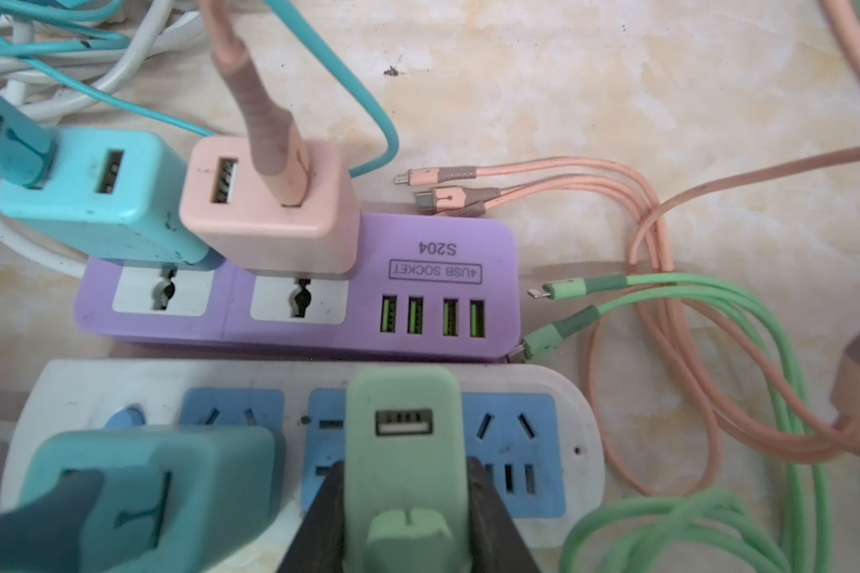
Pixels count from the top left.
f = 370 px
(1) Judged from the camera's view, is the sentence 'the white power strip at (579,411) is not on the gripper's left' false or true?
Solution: True.
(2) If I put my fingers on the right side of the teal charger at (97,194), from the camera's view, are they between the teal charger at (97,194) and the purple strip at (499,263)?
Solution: Yes.
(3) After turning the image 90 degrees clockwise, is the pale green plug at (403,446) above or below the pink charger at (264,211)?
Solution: Below.
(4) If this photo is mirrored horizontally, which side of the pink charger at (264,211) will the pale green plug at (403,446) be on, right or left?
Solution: Left.
